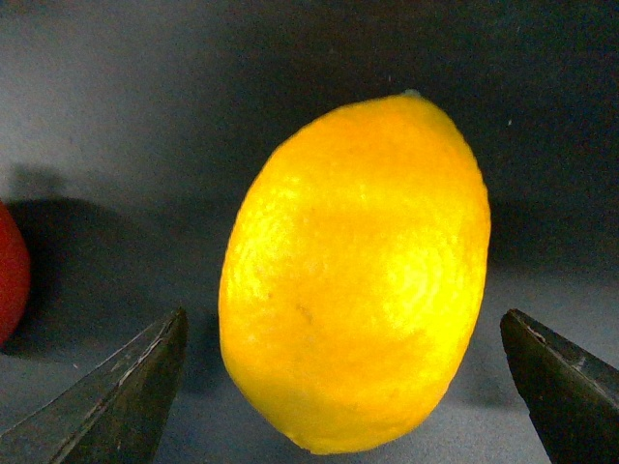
Prompt: depth from camera for the yellow lemon
Response: about 2.8 inches

Prompt: To point directly at the yellow lemon, which way does the arm need to shift in the wrist camera view, upward or downward?
Response: up

